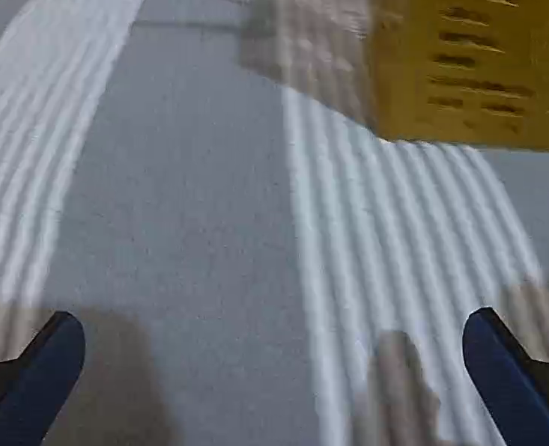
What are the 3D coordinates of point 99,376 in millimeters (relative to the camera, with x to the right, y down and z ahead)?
(-52, 47, 127)

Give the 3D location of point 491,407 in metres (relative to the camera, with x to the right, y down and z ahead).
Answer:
(0.050, 0.043, 0.093)

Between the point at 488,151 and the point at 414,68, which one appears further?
the point at 488,151

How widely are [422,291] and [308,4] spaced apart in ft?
0.674

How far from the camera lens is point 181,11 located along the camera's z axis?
0.858 feet

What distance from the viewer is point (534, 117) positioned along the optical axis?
18.2 cm

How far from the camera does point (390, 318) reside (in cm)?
14.2

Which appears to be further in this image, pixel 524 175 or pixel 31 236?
pixel 524 175

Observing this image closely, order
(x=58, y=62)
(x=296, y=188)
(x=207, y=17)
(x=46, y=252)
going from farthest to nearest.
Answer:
1. (x=207, y=17)
2. (x=58, y=62)
3. (x=296, y=188)
4. (x=46, y=252)

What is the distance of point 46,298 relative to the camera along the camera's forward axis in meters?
0.142

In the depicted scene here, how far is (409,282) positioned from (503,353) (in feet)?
0.205

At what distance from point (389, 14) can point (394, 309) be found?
121 mm

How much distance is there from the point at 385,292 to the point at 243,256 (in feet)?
0.160

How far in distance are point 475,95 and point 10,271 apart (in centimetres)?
19.6

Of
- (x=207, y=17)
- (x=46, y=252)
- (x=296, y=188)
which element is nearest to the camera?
(x=46, y=252)

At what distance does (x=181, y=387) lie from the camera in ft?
0.417

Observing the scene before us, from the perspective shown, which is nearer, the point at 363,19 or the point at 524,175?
the point at 524,175

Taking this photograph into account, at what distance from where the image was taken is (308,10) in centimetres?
26.5

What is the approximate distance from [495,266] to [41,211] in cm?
17.2

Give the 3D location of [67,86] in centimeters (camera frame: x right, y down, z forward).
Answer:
(-10.7, -6.9, 21.4)

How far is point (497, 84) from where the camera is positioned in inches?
6.79

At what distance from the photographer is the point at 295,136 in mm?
194

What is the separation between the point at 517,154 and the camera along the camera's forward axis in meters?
0.191
